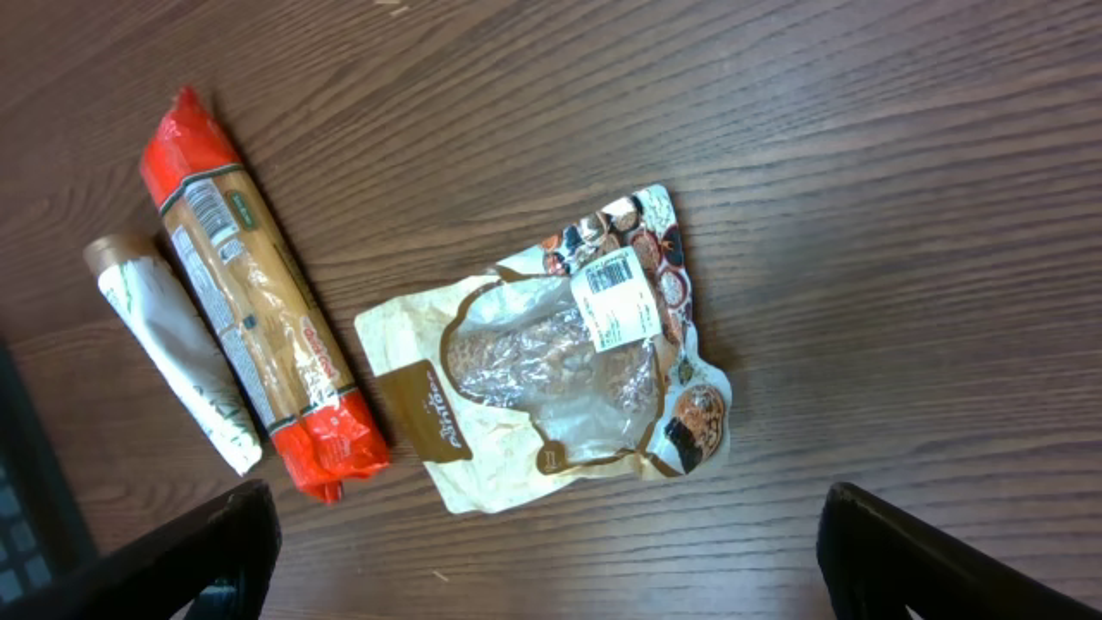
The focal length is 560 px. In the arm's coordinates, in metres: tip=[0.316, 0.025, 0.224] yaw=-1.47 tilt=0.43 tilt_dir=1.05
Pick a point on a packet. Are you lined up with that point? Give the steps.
Packet: pixel (548, 384)
Going straight down, the gripper lands at: (690, 308)
Offset right in the image: about -0.077 m
Offset up in the image: about -0.050 m
Image right, in the arm's axes = (cos(yaw), sin(yaw)) = (cos(-1.47), sin(-1.47)) = (0.101, -0.995)
Image up, in the arm's axes = (-sin(yaw), cos(yaw)) = (0.995, 0.101)
Move = offset right * image right + offset up * image up = -0.077 * (0.101, -0.995) + (-0.050) * (0.995, 0.101) = (-0.058, 0.072) m
Goal = tip + move = (0.316, 0.025) + (-0.058, 0.072) = (0.258, 0.097) m
Length of the move = sqrt((-0.058)^2 + 0.072^2) = 0.092 m
Lined up (within 0.02 m)? 0.092 >= 0.02, so no
